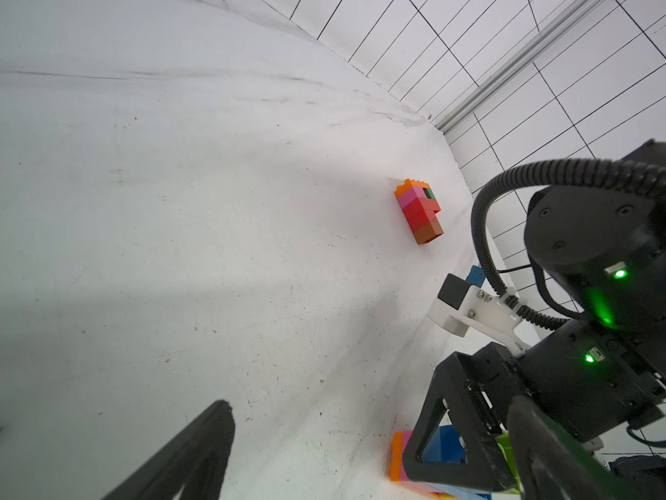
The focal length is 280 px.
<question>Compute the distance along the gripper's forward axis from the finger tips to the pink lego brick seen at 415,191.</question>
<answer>0.345 m</answer>
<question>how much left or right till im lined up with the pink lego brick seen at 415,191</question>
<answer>right 0.076 m</answer>
